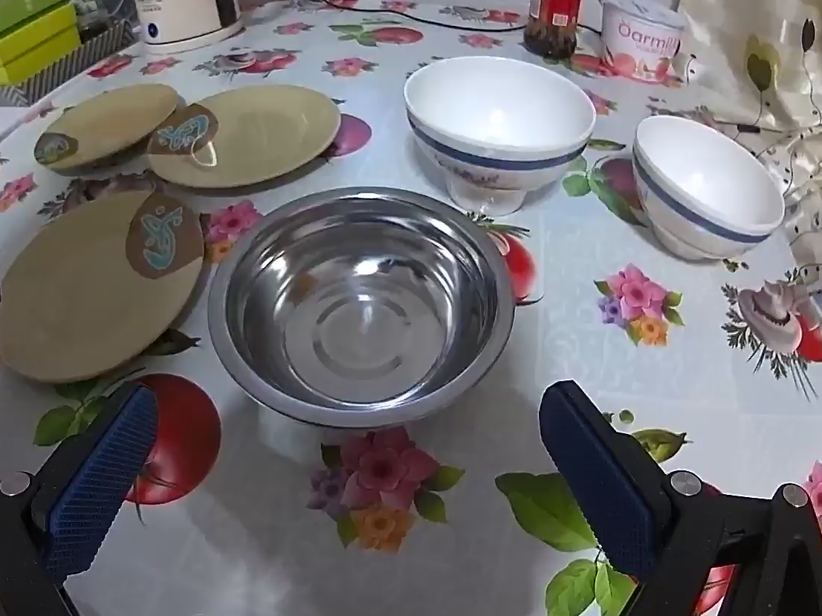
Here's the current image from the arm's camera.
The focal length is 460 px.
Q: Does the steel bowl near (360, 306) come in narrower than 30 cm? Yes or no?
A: Yes
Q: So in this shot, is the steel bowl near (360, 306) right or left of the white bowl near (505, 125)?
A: left
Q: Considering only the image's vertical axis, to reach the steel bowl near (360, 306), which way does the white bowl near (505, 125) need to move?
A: down
